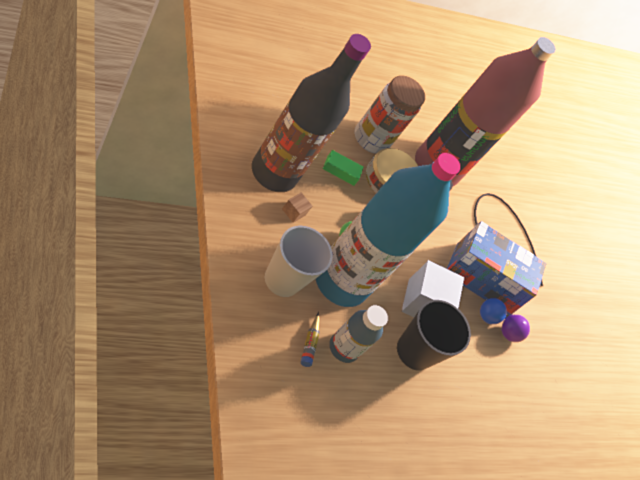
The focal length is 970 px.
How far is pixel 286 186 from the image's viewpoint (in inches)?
56.41

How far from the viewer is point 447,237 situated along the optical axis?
1.54m

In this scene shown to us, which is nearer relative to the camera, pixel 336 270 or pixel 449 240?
pixel 336 270

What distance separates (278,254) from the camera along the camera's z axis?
4.239 ft

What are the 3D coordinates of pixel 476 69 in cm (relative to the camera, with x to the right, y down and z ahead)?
(28.6, -31.1, 176.9)

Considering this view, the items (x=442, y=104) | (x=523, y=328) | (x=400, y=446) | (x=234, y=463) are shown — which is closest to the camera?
(x=234, y=463)

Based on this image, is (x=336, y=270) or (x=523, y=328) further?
(x=523, y=328)

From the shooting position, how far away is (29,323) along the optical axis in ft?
3.99

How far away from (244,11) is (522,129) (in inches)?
21.17

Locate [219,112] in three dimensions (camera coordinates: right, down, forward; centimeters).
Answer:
(-15.3, -19.4, 147.4)

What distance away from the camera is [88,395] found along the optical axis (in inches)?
35.17

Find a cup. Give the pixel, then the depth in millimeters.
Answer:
(439,333), 1393 millimeters

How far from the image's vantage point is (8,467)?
1263 millimetres

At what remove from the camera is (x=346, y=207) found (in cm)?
148.2

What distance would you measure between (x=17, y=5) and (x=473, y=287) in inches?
59.27

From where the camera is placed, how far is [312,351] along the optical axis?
51.64 inches

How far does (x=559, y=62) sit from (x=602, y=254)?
43.0cm

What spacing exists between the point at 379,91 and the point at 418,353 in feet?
1.67
